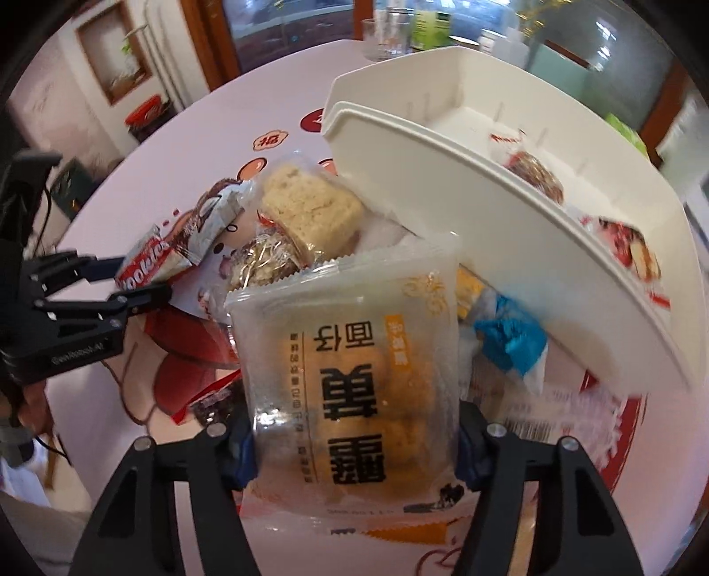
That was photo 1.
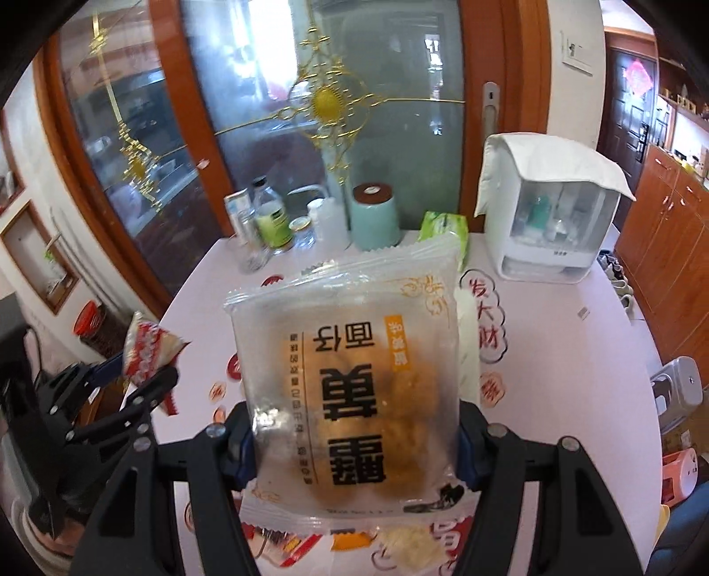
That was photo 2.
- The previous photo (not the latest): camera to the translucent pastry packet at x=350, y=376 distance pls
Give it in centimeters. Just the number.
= 8.2
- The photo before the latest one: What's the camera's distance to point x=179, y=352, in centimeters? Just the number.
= 15.8
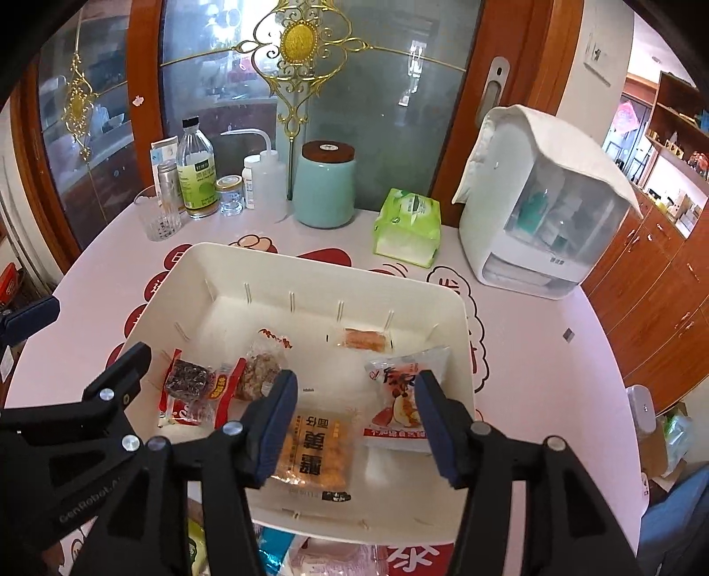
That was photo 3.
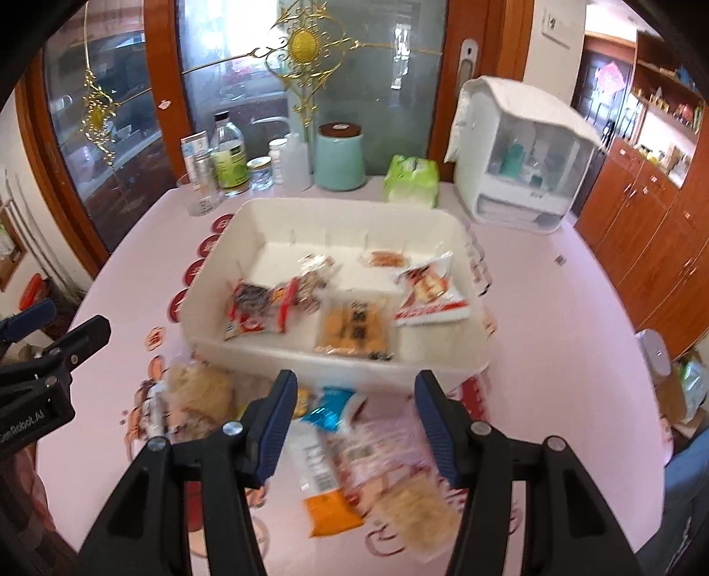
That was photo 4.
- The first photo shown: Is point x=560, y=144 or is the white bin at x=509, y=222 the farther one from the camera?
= point x=560, y=144
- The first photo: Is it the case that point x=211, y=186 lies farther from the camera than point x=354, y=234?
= Yes
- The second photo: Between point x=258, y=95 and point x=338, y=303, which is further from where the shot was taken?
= point x=258, y=95
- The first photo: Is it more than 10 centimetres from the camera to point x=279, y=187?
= Yes
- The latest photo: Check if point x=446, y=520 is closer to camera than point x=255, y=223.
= Yes
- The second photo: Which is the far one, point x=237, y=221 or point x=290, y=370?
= point x=237, y=221
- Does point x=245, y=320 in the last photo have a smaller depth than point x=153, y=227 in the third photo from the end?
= Yes
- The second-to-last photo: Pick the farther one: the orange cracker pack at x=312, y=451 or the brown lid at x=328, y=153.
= brown lid
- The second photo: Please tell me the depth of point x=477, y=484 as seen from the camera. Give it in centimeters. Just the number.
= 6.2
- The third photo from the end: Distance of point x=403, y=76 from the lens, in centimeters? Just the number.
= 39.8
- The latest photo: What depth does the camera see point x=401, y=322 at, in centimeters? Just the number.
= 31.7
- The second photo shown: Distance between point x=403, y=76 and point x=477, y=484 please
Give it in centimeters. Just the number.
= 62.1
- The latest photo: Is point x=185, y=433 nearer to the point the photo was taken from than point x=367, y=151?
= Yes
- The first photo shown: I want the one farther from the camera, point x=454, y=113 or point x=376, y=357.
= point x=454, y=113
